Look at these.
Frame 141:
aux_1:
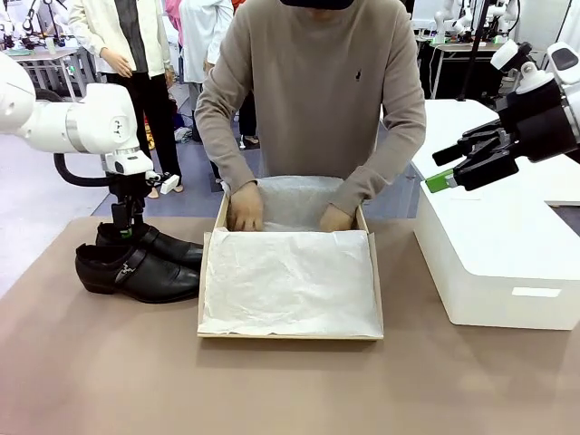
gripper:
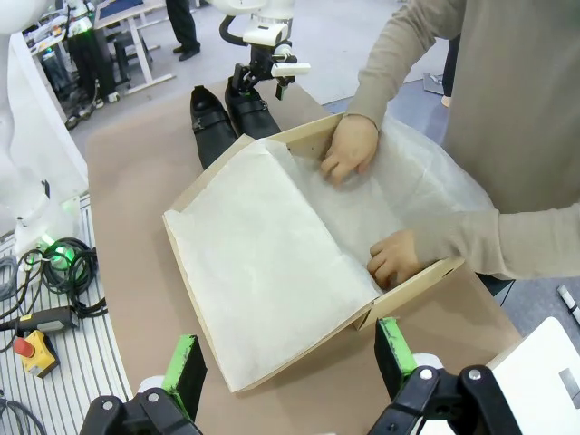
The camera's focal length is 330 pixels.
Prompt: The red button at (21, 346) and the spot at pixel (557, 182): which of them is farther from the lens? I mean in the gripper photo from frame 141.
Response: The red button at (21, 346)

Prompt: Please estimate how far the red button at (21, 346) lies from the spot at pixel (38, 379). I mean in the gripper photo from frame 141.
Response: 3.8 in

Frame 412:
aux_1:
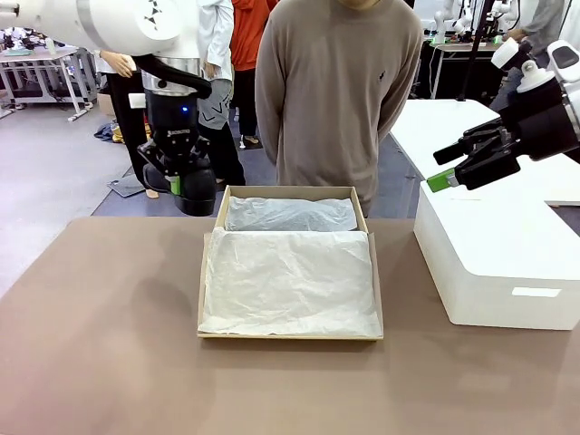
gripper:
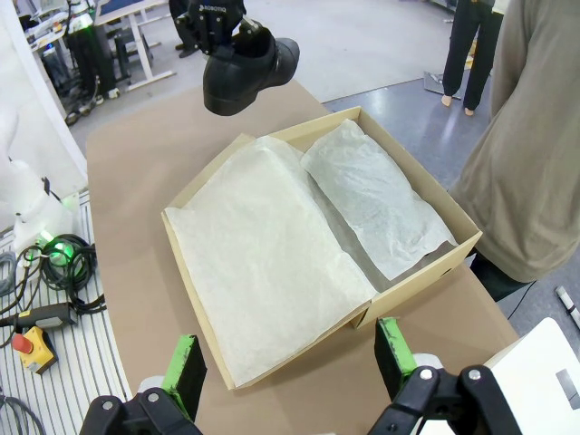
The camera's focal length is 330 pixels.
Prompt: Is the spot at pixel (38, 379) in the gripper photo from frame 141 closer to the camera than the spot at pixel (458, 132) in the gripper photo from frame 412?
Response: Yes

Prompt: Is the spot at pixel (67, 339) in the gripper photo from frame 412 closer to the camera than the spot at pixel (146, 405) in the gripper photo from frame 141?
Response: No

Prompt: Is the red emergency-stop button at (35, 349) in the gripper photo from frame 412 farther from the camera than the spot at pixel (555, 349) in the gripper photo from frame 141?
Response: Yes

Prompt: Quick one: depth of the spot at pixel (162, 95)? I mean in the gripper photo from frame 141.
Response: 88.3 in

